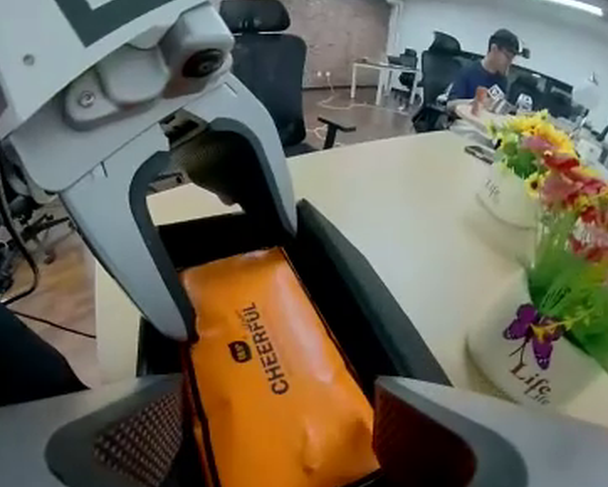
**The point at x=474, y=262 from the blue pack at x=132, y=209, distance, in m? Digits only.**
Not in frame.

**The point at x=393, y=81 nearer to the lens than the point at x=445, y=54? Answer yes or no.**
No.

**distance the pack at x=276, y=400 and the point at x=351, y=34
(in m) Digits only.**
6.71

